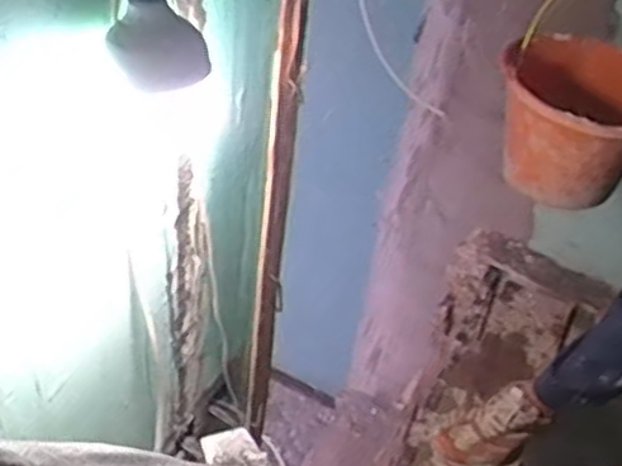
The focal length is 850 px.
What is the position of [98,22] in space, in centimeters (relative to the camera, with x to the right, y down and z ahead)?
(-19.4, -19.2, 76.9)

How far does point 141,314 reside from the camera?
3.527 feet

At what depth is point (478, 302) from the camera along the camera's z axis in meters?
2.082

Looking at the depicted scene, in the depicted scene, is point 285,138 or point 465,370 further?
point 465,370

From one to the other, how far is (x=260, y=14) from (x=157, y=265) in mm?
339

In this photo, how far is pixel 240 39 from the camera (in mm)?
1020

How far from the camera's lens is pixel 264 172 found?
4.159 ft

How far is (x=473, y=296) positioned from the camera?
2.109 meters

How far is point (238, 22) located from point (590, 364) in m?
1.010

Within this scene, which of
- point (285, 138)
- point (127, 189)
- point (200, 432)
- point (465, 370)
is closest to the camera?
point (127, 189)

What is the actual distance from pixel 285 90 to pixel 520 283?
1230mm

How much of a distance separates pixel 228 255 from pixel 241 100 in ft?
1.084

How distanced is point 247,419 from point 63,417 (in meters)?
0.576

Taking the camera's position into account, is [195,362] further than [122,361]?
Yes

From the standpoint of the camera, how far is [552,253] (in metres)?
2.672

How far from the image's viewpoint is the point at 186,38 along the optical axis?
752mm

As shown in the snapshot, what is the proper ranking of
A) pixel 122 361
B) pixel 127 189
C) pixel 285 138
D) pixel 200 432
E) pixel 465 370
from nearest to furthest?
pixel 127 189 < pixel 122 361 < pixel 285 138 < pixel 200 432 < pixel 465 370

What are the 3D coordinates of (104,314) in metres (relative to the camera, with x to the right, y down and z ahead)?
(-0.252, 0.100, 1.031)

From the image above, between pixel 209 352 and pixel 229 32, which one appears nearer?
pixel 229 32

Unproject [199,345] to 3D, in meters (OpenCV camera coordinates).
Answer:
(-0.172, 0.173, 1.308)

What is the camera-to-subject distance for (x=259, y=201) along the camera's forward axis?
130.4 cm

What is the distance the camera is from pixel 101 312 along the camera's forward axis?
103.0 centimetres

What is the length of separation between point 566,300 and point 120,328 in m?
1.336
